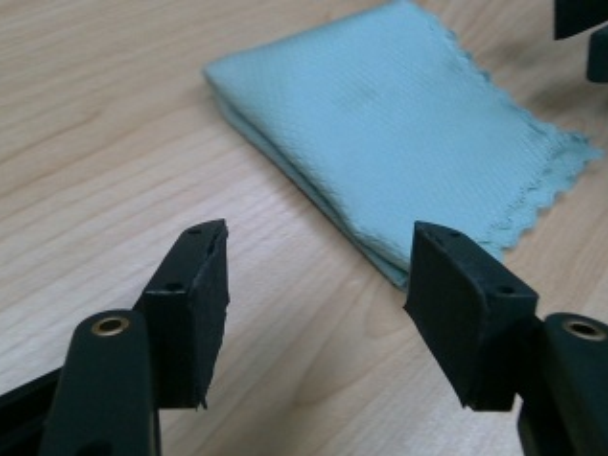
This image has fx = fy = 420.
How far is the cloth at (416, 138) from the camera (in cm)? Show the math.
Real span ≈ 12.3 cm
Edges: (307, 30), (519, 239)
Span in the image = √((519 - 307)² + (239 - 30)²) = 298 px
Depth = focal length · real span / span in the image = 420 · 12.3 / 298 = 17.3 cm
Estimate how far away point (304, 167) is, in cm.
15.2
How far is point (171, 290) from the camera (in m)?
0.072
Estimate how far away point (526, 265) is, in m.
0.153
